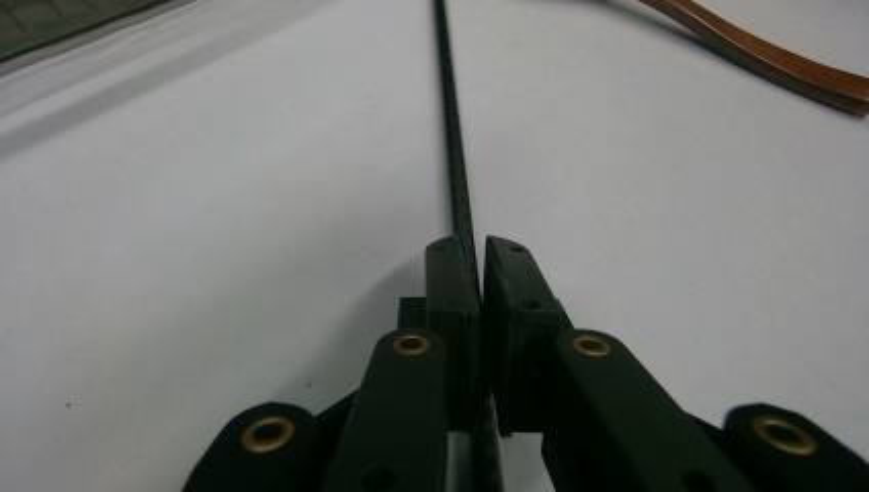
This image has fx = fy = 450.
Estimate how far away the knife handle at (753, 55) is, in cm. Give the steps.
Real size ≈ 1.2 cm
Edges: (748, 69), (761, 39)
Size in the image = √((761 − 748)² + (69 − 39)²) = 33 px
Distance from the camera = focal length × real size ÷ size in the image = 450 × 1.2 ÷ 33 = 16.4 cm
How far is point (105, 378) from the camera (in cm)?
9.7
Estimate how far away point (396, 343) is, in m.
0.071
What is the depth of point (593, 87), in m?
0.155
